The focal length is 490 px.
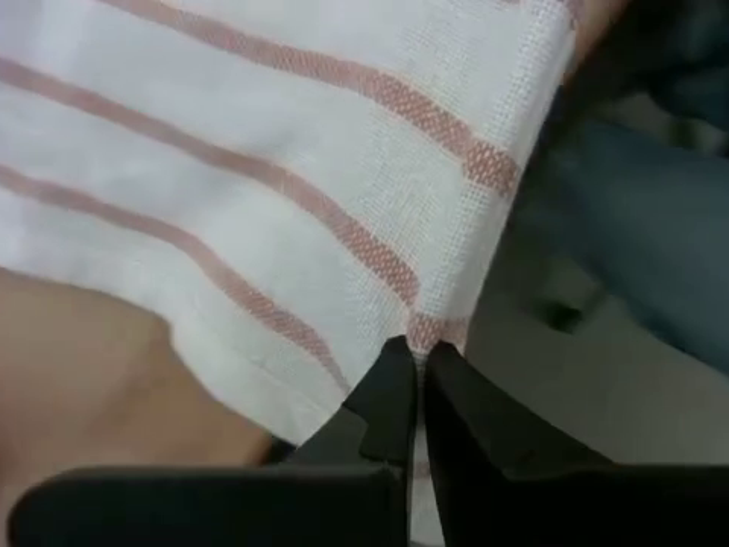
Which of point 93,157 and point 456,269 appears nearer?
point 456,269

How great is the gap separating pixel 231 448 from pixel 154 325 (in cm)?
6.0

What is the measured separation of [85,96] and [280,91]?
0.213 feet

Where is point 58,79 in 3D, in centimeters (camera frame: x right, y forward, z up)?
(-9.8, 15.9, 6.2)

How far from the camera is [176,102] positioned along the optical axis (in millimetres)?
162

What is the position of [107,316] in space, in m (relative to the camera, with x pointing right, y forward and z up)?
(-0.093, 0.178, -0.016)

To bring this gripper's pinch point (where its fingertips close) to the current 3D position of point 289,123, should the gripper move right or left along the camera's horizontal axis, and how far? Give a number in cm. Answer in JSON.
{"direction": "left", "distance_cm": 3.6}

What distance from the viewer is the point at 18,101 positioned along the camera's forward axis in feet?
0.524

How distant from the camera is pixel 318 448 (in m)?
0.062

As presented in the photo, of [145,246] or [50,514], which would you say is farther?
[145,246]

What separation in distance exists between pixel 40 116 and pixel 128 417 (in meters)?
0.112

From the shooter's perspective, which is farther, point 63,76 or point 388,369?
point 63,76

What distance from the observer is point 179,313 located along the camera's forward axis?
0.586 ft

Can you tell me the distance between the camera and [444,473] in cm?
8.2

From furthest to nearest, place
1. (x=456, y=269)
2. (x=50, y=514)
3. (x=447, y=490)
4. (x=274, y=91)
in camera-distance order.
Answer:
1. (x=274, y=91)
2. (x=456, y=269)
3. (x=447, y=490)
4. (x=50, y=514)

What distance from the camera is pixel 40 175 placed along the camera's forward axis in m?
0.167

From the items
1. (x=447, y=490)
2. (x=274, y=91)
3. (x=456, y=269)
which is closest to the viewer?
(x=447, y=490)

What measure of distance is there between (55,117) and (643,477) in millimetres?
188

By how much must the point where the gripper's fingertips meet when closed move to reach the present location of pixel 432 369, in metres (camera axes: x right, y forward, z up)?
(0.000, -0.019, 0.002)

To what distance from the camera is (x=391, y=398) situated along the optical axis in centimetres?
7.6

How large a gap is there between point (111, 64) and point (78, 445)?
0.141 meters

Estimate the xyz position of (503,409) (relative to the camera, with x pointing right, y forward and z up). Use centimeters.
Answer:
(2.1, 7.2, -2.0)

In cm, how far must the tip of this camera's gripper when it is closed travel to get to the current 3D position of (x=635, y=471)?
7.5

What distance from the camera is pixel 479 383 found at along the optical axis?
83 millimetres

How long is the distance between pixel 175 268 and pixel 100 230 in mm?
29

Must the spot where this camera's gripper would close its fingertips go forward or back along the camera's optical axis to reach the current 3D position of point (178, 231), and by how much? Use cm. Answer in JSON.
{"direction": "forward", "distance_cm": 6.4}

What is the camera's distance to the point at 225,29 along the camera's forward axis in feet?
0.504
